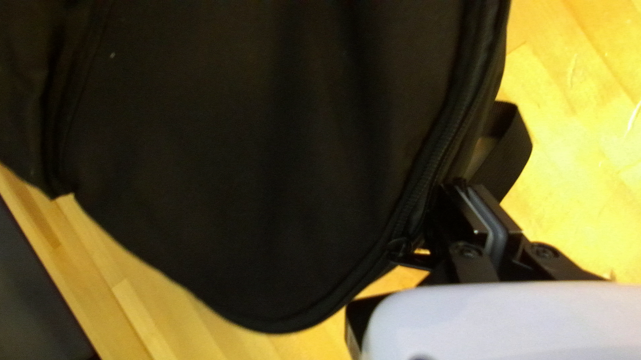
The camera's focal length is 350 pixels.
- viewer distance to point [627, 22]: 21.9cm.
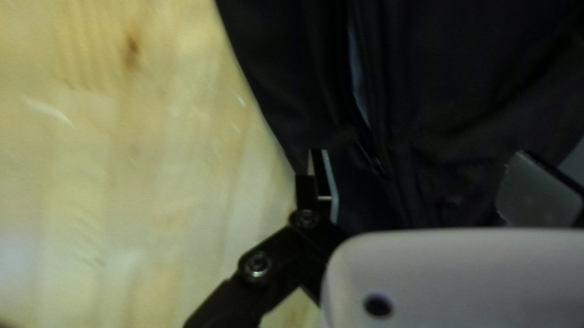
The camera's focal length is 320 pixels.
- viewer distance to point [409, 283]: 7.4cm.
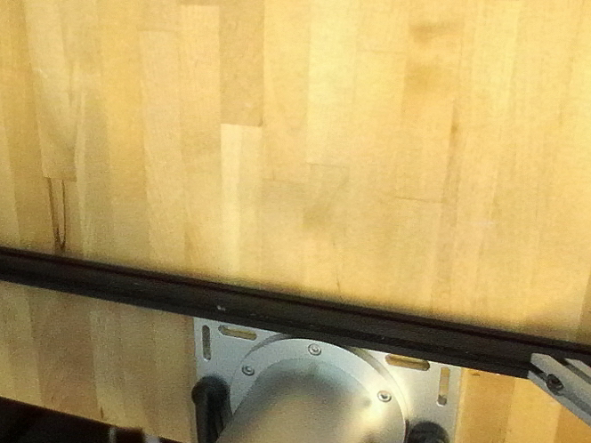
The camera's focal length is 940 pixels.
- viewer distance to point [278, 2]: 61.0cm.
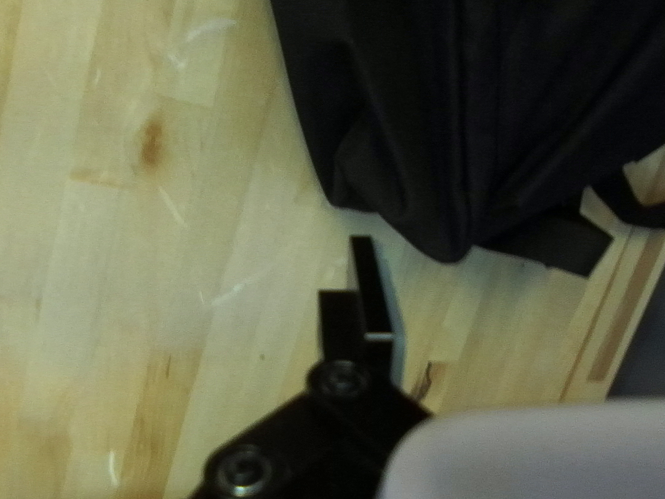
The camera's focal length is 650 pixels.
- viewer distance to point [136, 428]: 32.6cm.
